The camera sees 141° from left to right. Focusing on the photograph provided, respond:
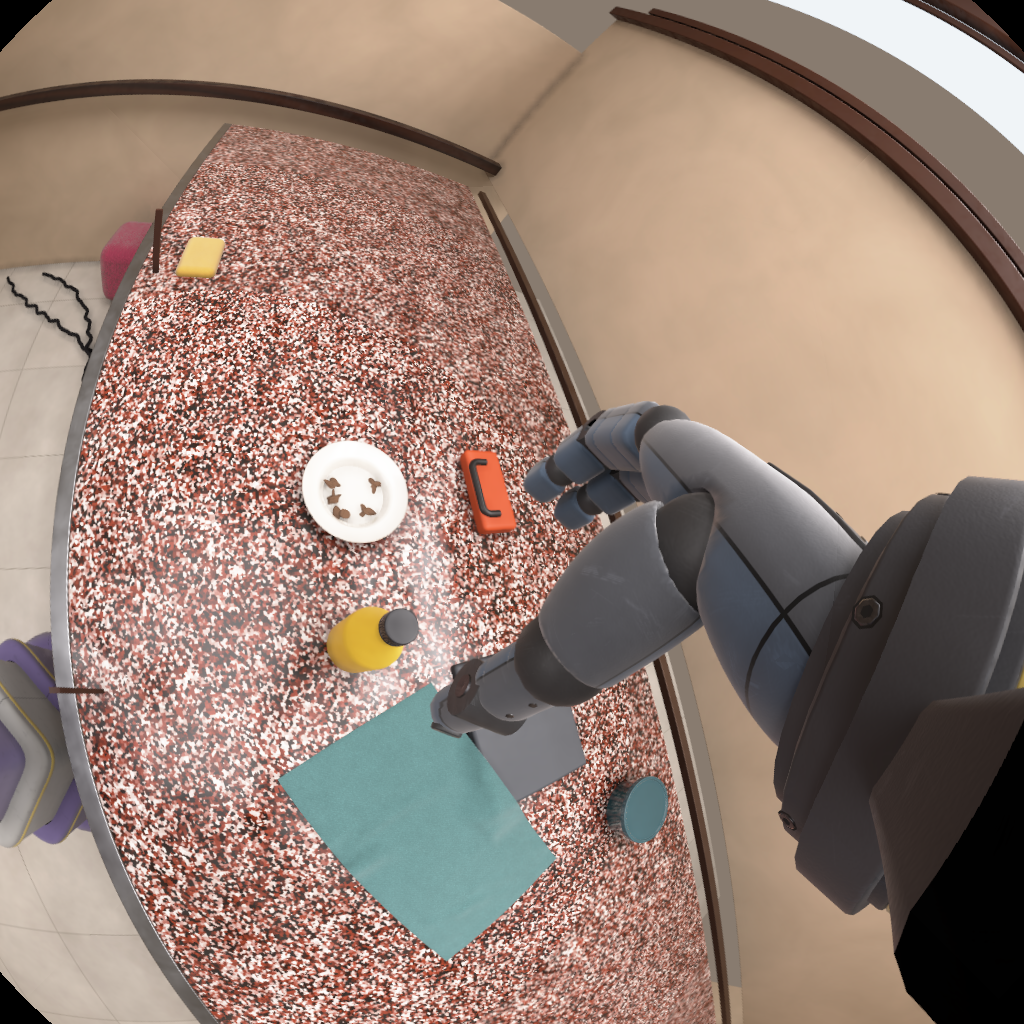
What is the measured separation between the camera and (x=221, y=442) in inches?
17.66

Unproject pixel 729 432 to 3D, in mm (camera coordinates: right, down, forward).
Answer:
(462, -169, 789)

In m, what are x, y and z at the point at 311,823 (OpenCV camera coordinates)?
(-0.227, 0.352, 0.337)

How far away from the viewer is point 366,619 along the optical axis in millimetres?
366

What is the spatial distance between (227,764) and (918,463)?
1.098m

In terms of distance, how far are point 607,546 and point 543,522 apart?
0.661m

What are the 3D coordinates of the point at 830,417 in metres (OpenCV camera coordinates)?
(0.604, -0.179, 0.612)

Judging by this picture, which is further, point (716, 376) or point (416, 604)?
point (716, 376)

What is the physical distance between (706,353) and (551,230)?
747mm

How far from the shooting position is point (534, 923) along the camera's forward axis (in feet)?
1.329

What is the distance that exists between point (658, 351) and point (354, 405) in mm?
713

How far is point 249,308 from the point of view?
535mm

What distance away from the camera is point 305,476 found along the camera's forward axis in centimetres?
48.7

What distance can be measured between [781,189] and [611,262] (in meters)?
0.521

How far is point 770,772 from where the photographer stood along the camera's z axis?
67.6cm

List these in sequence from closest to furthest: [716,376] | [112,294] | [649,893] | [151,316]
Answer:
[151,316], [649,893], [716,376], [112,294]

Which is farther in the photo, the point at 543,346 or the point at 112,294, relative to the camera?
the point at 543,346

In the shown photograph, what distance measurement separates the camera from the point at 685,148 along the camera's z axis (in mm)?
744

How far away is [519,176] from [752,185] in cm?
100.5

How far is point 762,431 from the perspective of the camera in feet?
2.392

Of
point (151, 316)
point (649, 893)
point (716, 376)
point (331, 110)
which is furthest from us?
point (331, 110)

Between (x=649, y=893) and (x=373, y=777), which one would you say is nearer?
(x=373, y=777)

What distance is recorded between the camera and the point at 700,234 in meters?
0.774
